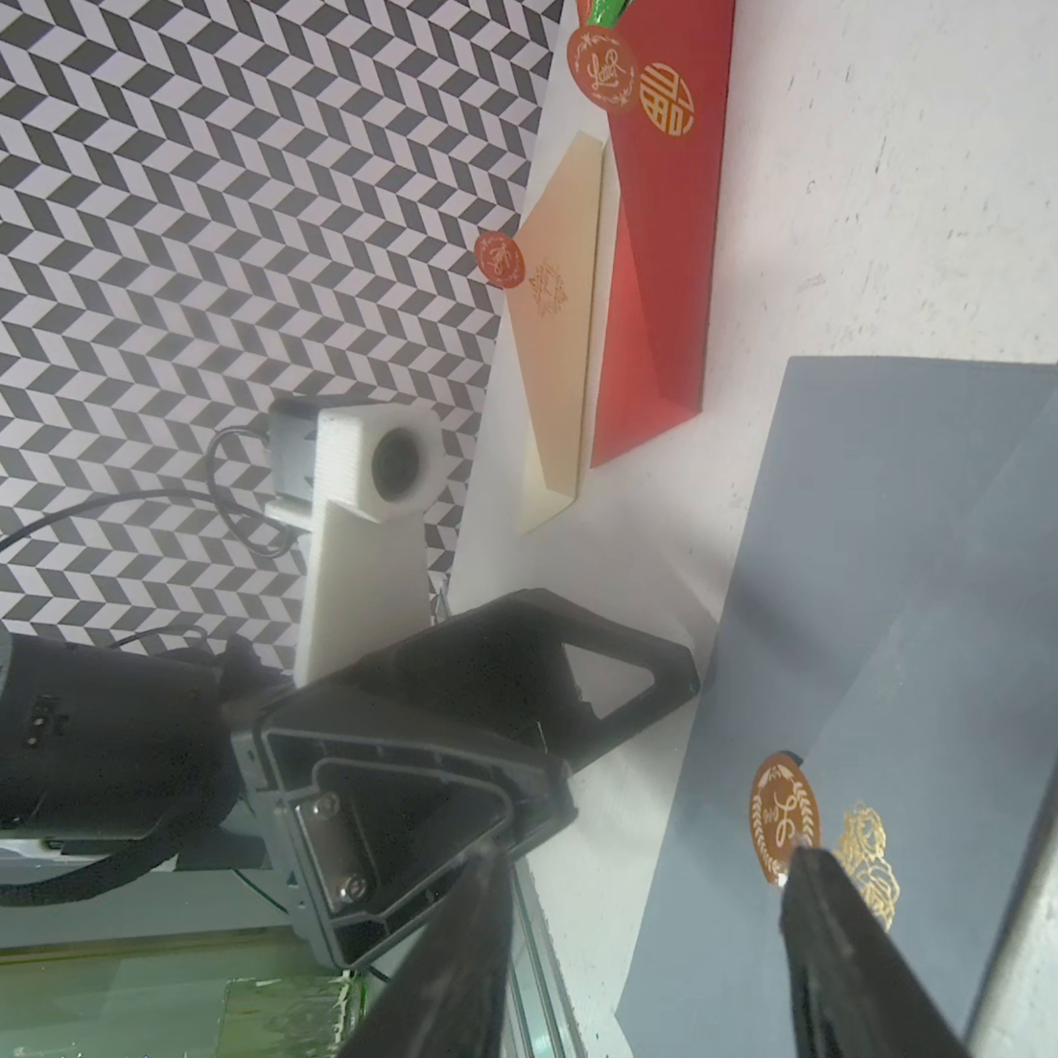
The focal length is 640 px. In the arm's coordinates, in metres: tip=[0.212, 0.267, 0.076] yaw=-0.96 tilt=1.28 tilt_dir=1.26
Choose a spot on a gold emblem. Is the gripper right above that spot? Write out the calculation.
Gold emblem: pixel (667, 101)
Where the gripper would land: (937, 862)
Offset right in the picture ≈ -0.038 m
Offset up in the picture ≈ 0.226 m
Picture right, in the arm's axes = (cos(yaw), sin(yaw)) = (cos(-0.96), sin(-0.96)) = (0.574, -0.819)
Picture up, in the arm's axes = (-sin(yaw), cos(yaw)) = (0.819, 0.574)
Move = offset right * picture right + offset up * picture up = -0.038 * (0.574, -0.819) + 0.226 * (0.819, 0.574) = (0.163, 0.161) m
Goal = tip + move = (0.212, 0.267) + (0.163, 0.161) = (0.375, 0.428) m
Distance to move = sqrt(0.163^2 + 0.161^2) = 0.229 m
Lined up (within 0.02 m)? 0.229 >= 0.02, so no
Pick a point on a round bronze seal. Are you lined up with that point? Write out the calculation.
Round bronze seal: pixel (782, 811)
Where the gripper would land: (937, 862)
Offset right in the picture ≈ -0.044 m
Offset up in the picture ≈ 0.007 m
Picture right, in the arm's axes = (cos(yaw), sin(yaw)) = (cos(-0.96), sin(-0.96)) = (0.574, -0.819)
Picture up, in the arm's axes = (-sin(yaw), cos(yaw)) = (0.819, 0.574)
Move = offset right * picture right + offset up * picture up = -0.044 * (0.574, -0.819) + 0.007 * (0.819, 0.574) = (-0.020, 0.040) m
Goal = tip + move = (0.212, 0.267) + (-0.020, 0.040) = (0.192, 0.307) m
Distance to move = sqrt((-0.020)^2 + 0.040^2) = 0.045 m
Lined up (within 0.02 m)? 0.045 >= 0.02, so no
